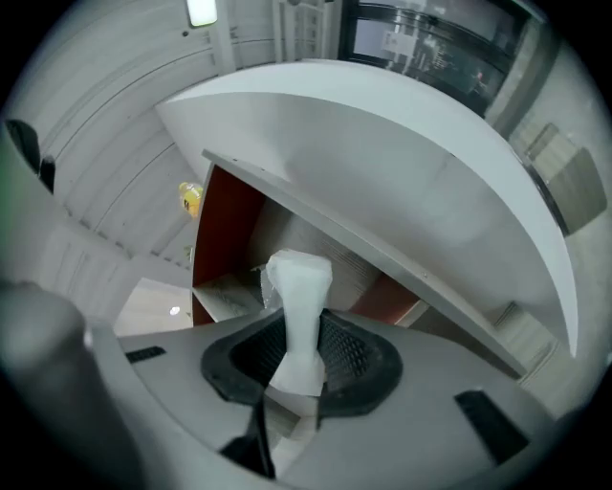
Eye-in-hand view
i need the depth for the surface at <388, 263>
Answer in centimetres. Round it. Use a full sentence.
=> In camera coordinates, the surface at <388, 263> has a depth of 10 cm.
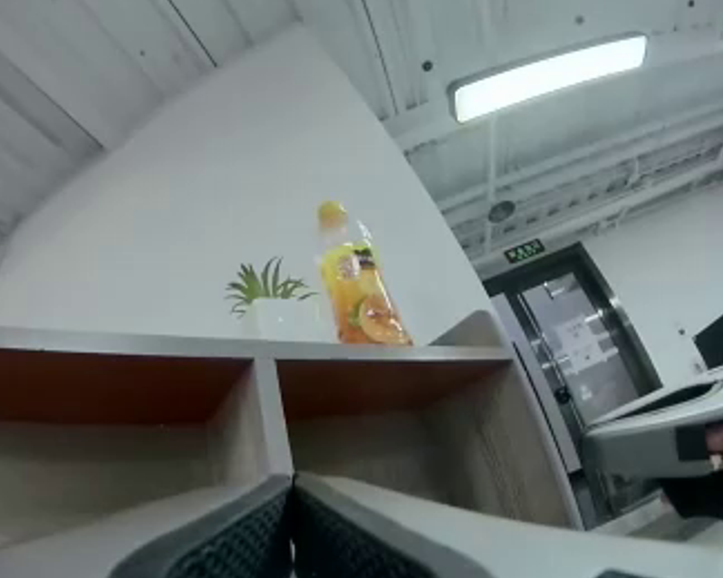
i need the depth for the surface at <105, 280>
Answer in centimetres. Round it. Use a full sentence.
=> In camera coordinates, the surface at <105, 280> has a depth of 77 cm.
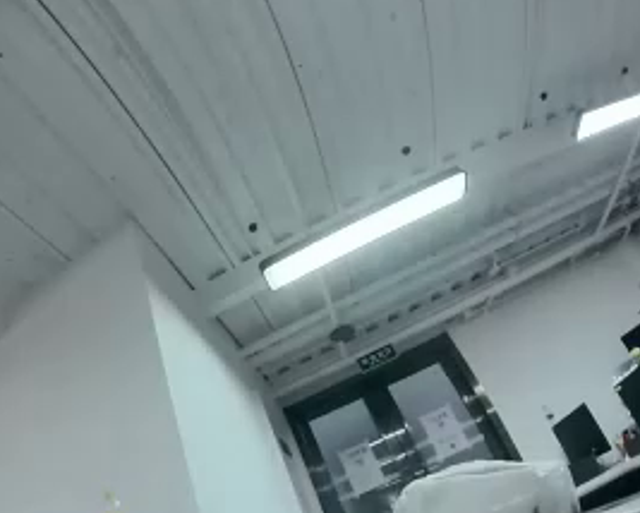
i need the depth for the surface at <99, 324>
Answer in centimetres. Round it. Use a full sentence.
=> In camera coordinates, the surface at <99, 324> has a depth of 131 cm.
